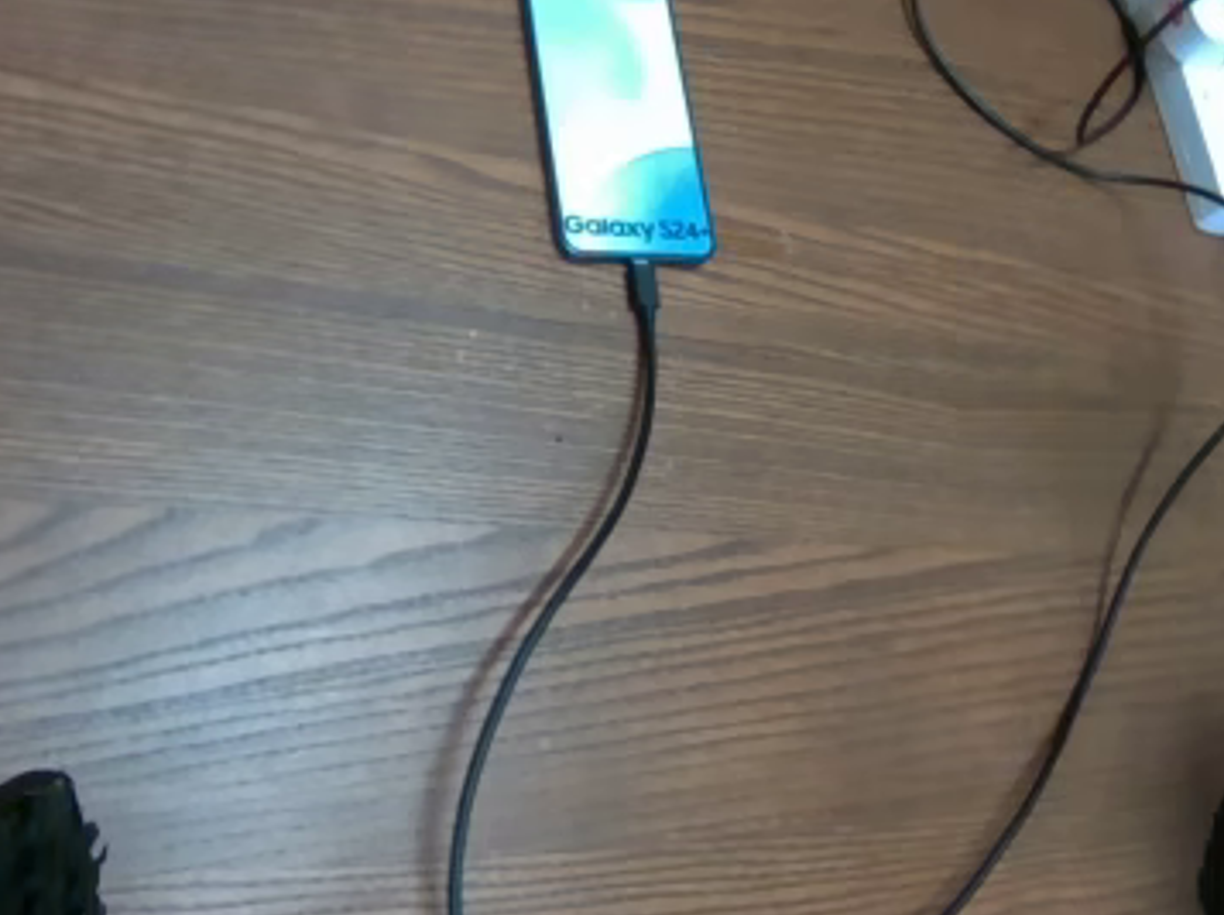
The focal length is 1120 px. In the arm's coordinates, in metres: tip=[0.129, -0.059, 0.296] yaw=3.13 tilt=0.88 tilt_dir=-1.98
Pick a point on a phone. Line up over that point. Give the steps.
Phone: pixel (632, 203)
Going straight down, the gripper lands at: (208, 828)
Gap right in the image ≈ 0.142 m
Gap up in the image ≈ 0.262 m
Image right, in the arm's axes = (cos(yaw), sin(yaw)) = (cos(3.13), sin(3.13)) = (-1.000, 0.012)
Image up, in the arm's axes = (-sin(yaw), cos(yaw)) = (-0.012, -1.000)
Move = gap right × image right + gap up × image up = 0.142 × (-1.000, 0.012) + 0.262 × (-0.012, -1.000) = (-0.145, -0.260) m
Target = tip + move = (0.129, -0.059) + (-0.145, -0.260) = (-0.016, -0.319) m
Distance to move = √((-0.145)² + (-0.260)²) = 0.298 m
Lined up before the move (within 0.02 m)? 0.298 ≥ 0.02, so no
